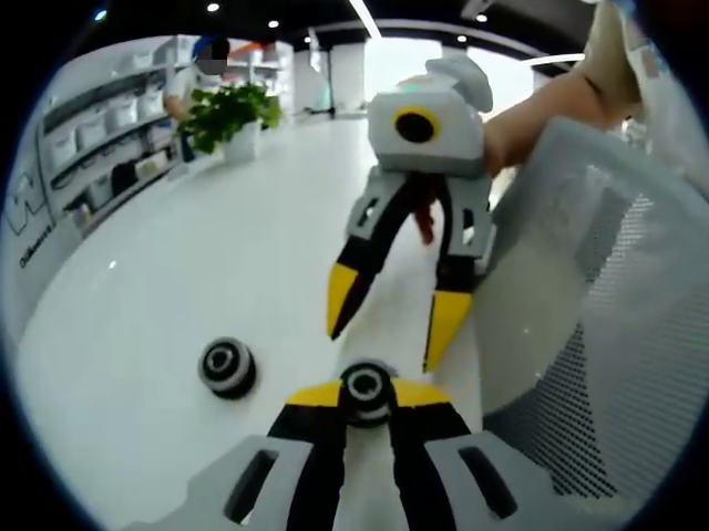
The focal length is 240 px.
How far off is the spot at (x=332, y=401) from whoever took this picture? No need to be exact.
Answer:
9 centimeters
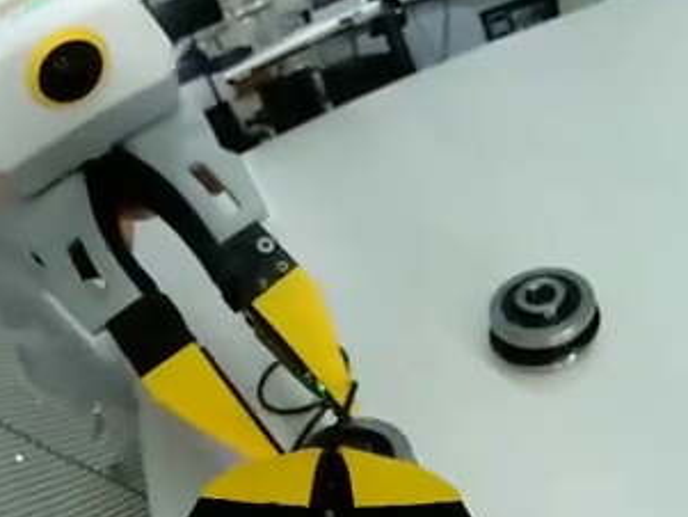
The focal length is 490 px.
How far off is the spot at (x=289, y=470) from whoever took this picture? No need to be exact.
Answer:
9 centimeters
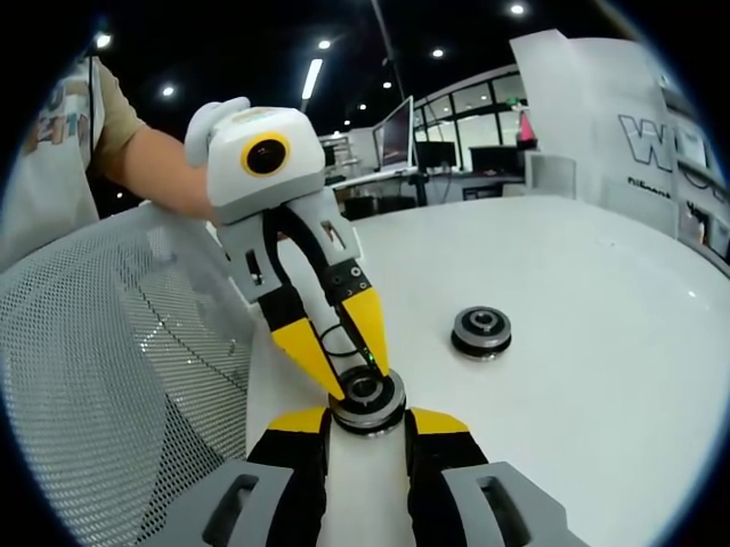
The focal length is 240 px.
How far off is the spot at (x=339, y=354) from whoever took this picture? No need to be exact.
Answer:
17 centimeters
